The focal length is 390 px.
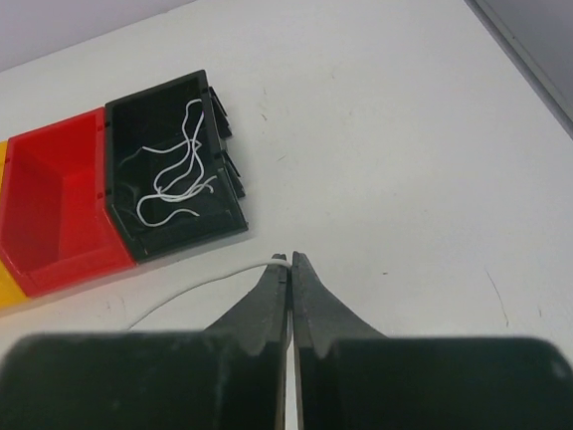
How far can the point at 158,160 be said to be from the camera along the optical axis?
0.474 metres

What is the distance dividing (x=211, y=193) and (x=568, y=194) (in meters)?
0.360

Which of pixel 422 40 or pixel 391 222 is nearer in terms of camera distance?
pixel 391 222

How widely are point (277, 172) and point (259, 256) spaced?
3.92 inches

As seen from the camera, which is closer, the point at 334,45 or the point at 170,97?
the point at 170,97

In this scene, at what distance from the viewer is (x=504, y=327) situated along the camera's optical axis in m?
0.326

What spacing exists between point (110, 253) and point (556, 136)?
1.564ft

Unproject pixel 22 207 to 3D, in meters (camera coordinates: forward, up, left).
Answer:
(0.418, 0.008, 0.284)

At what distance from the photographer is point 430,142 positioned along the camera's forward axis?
1.397ft

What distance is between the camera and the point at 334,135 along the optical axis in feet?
1.477

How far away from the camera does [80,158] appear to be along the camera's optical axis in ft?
1.587

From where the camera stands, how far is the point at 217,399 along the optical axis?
33 mm

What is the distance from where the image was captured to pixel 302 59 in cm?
51.6

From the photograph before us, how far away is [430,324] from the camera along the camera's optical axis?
1.116 ft

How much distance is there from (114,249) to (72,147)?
0.540 ft

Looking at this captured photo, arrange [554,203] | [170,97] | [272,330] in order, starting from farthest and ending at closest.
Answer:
[170,97] → [554,203] → [272,330]

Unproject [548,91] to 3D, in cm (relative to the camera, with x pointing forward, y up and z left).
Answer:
(44.5, 14.5, -30.7)

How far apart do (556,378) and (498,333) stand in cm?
34.6

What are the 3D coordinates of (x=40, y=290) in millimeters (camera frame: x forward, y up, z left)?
(399, -77, 253)

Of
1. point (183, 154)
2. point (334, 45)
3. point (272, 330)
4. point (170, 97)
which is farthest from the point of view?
point (334, 45)

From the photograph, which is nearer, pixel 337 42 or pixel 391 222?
pixel 391 222

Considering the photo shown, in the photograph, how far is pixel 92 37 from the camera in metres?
0.643

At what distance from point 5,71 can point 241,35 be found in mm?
419
